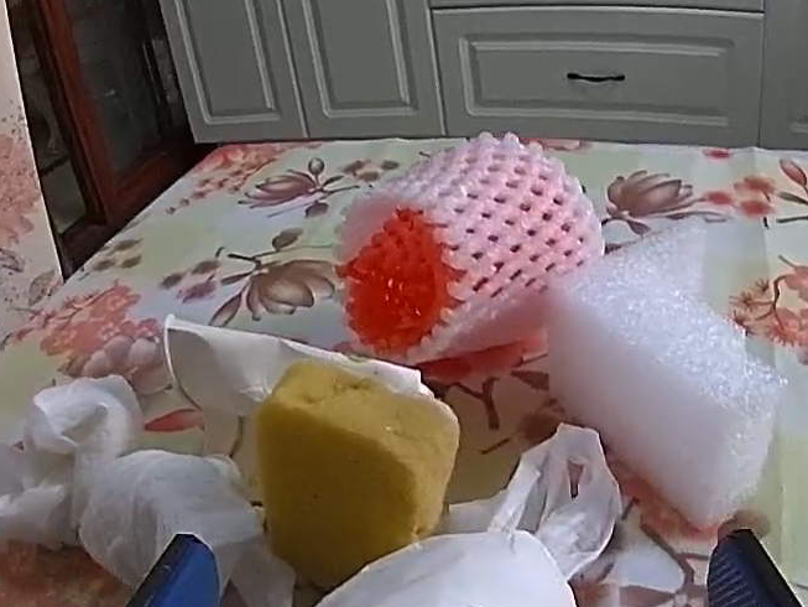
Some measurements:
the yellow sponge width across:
5 centimetres.
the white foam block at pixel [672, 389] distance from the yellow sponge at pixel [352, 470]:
9 centimetres.
